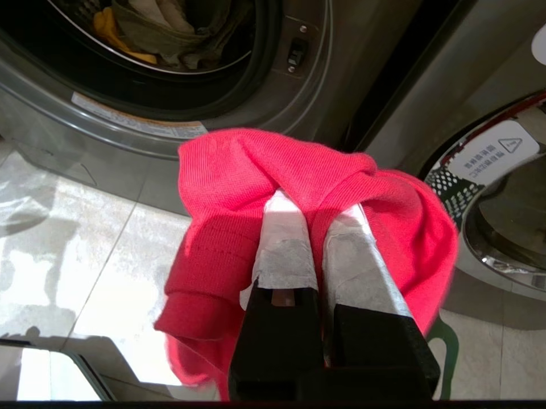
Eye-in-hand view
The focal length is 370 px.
Q1. I need to know if point (x=87, y=199) is closer than 40 cm to the camera. Yes or no?
A1. no

Q2. I want to know how far point (x=153, y=179) is from the camera.
A2. It's roughly 77.0 cm from the lens.

Q3. If I'm looking through this camera, how far away is point (x=463, y=29)?
A3. Estimated at 31.3 cm.

Q4. Camera-wise, point (x=449, y=48) or point (x=153, y=338), which is closer?
A4. The closer one is point (x=449, y=48).

